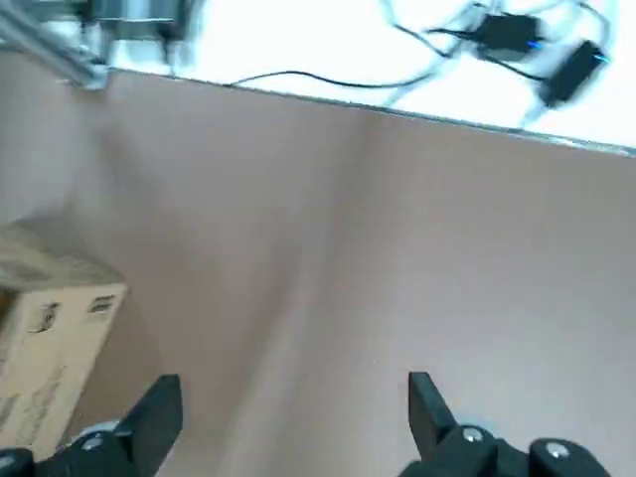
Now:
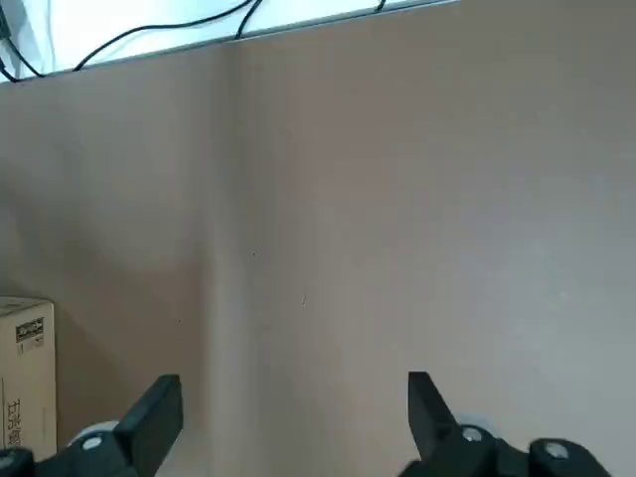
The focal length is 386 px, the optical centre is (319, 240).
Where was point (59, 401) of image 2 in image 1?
[90, 378]
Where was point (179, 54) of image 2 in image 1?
[324, 105]
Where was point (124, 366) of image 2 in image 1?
[166, 366]
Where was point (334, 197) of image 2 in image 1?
[421, 277]
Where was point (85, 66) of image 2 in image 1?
[237, 87]
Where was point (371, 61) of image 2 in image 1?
[493, 169]
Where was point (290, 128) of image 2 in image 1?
[401, 203]
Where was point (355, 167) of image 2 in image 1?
[449, 257]
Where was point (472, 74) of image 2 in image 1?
[582, 210]
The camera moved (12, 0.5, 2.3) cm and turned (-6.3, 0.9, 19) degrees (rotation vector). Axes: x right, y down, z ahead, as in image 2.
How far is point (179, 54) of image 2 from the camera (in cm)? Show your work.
Same point in image 1: (324, 105)
Lens distortion: small
With the camera's turn undone = (324, 105) rotated by (6.3, -0.9, -19) degrees = (265, 63)
Parallax in x = 265 − 179 = 86 px
Pixels from centre = 265 − 319 = -54 px
Depth = (focal length × move right − pixels from centre × move ahead) ÷ parallax = (386 × 12 − (-54) × 2.3) ÷ 86 = (4632 − (-124.2)) ÷ 86 = 4756.2 ÷ 86 = 55.3 cm
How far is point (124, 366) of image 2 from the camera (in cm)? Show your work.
Same point in image 1: (166, 366)
Lens distortion: small
With the camera's turn undone = (166, 366) rotated by (6.3, -0.9, -19) degrees = (206, 364)
Parallax in x = 206 − 124 = 82 px
Pixels from centre = 206 − 319 = -113 px
Depth = (focal length × move right − pixels from centre × move ahead) ÷ parallax = (386 × 12 − (-113) × 2.3) ÷ 82 = (4632 − (-259.9)) ÷ 82 = 4891.9 ÷ 82 = 59.7 cm
